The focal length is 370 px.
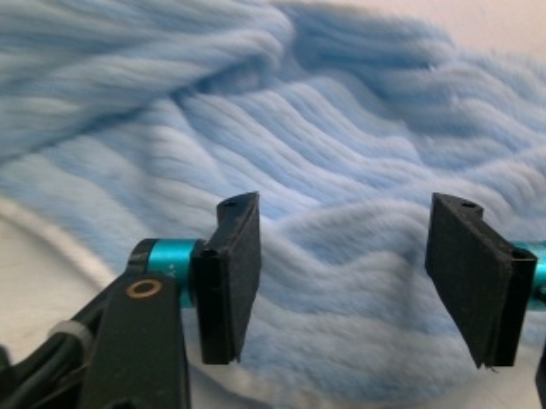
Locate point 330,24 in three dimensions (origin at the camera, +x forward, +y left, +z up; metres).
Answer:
(0.185, -0.029, 0.091)

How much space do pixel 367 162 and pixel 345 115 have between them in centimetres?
3.1

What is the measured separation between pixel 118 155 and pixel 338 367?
4.55 inches

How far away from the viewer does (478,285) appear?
0.08 m

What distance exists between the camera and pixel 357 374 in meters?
0.09

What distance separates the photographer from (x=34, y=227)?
137mm

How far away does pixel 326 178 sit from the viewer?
16.2 centimetres

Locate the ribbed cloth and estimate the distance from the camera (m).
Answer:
[348, 171], 0.165 m

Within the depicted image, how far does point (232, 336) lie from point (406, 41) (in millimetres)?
170

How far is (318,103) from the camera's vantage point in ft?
0.60

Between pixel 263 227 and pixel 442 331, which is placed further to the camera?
pixel 263 227

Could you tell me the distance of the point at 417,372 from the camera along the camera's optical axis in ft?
0.29

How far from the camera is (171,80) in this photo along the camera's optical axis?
166 mm

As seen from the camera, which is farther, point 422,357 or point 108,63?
point 108,63

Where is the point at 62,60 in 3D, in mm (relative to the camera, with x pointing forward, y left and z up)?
(150, 80, 55)

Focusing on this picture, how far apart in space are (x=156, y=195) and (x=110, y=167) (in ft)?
0.08

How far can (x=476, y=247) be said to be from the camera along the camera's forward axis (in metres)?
0.08

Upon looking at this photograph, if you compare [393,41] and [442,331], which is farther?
[393,41]
